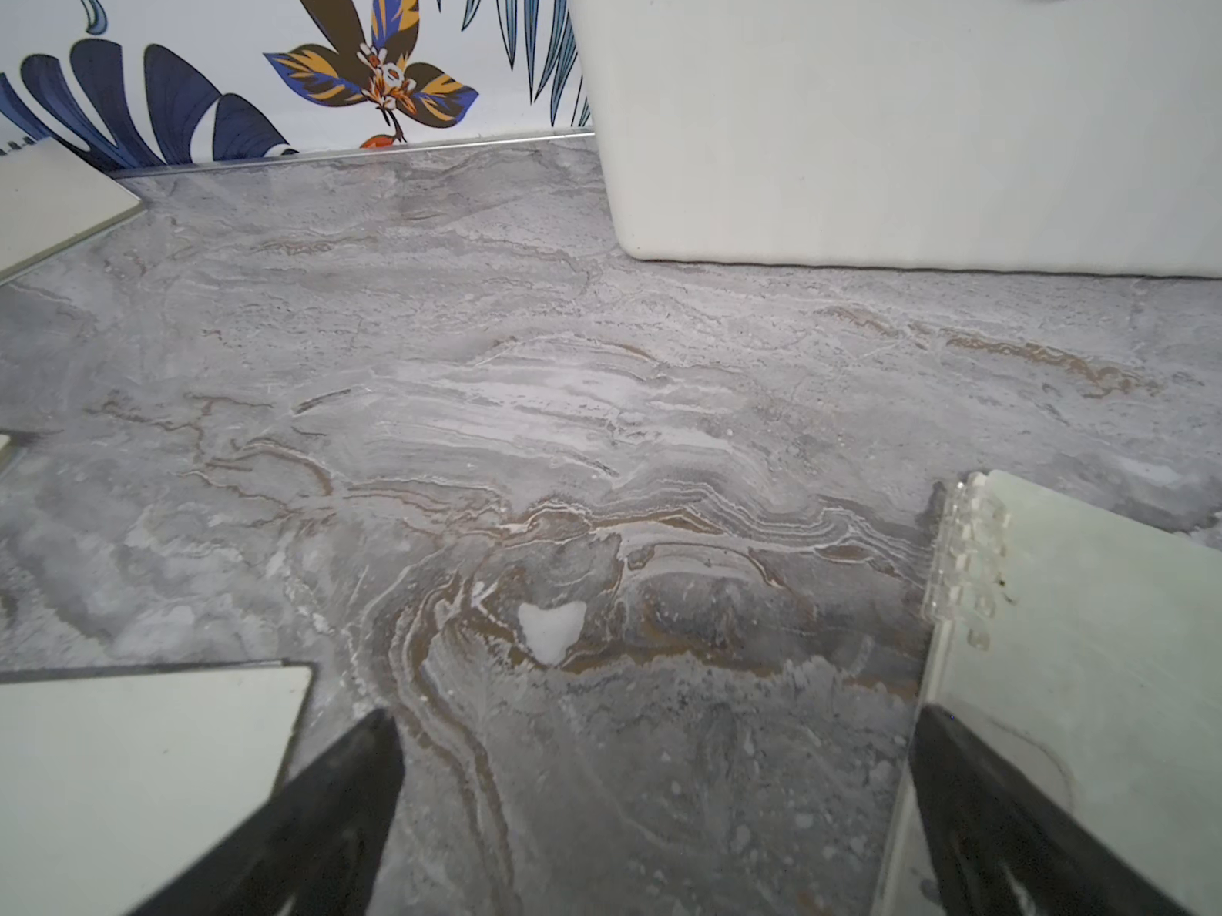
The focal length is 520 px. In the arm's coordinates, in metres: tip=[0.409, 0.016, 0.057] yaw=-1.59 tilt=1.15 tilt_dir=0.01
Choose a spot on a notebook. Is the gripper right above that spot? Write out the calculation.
Notebook: at (1200, 696)
Where the gripper would land: (676, 787)
Error right in the picture ≈ 0.139 m
Error up in the picture ≈ 0.020 m
Picture right, in the arm's axes = (cos(yaw), sin(yaw)) = (cos(-1.59), sin(-1.59)) = (-0.019, -1.000)
Picture up, in the arm's axes = (-sin(yaw), cos(yaw)) = (1.000, -0.019)
Move = error right · picture right + error up · picture up = 0.139 · (-0.019, -1.000) + 0.020 · (1.000, -0.019) = (0.017, -0.139) m
New position = tip + move = (0.409, 0.016) + (0.017, -0.139) = (0.426, -0.123) m
Distance to move = √(0.017² + (-0.139)²) = 0.140 m
Lined up (within 0.02 m)? 0.140 ≥ 0.02, so no
